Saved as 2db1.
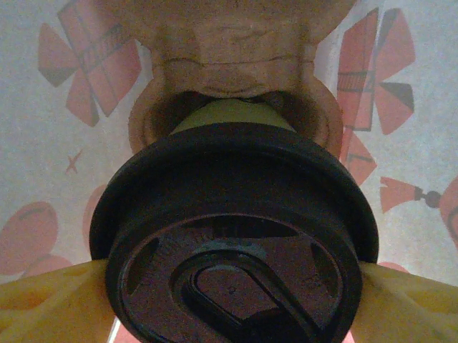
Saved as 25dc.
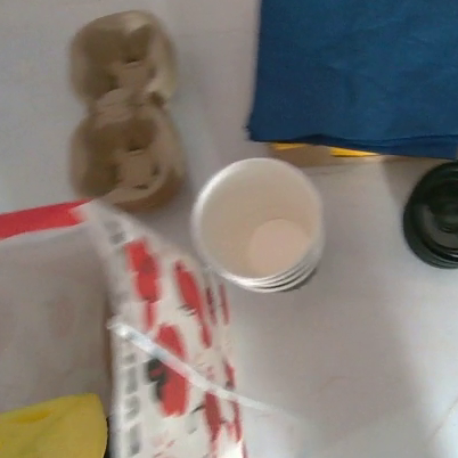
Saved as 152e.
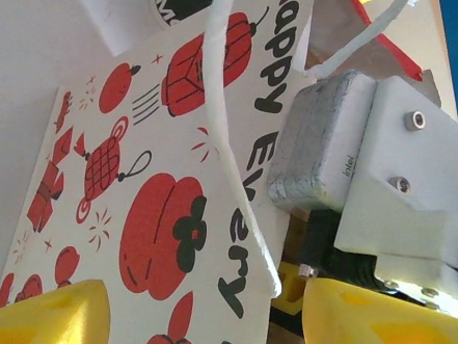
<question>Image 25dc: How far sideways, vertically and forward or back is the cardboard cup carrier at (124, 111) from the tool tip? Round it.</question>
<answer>left by 17 cm, up by 0 cm, forward by 39 cm</answer>
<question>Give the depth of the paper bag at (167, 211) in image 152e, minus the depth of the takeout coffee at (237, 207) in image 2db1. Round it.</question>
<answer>10 cm</answer>
